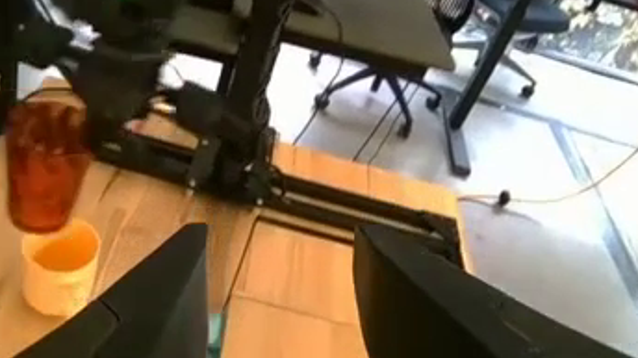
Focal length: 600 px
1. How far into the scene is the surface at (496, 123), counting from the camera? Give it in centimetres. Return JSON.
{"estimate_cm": 338.9}
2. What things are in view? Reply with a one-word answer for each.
Cups, table, gripper, chairs, cables, floor
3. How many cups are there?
There are two cups.
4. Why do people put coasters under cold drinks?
To protect surfaces from moisture
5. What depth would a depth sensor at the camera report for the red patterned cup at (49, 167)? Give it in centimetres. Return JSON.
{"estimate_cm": 51.2}
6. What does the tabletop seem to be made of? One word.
Wood
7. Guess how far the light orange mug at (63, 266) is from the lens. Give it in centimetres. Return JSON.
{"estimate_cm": 67.3}
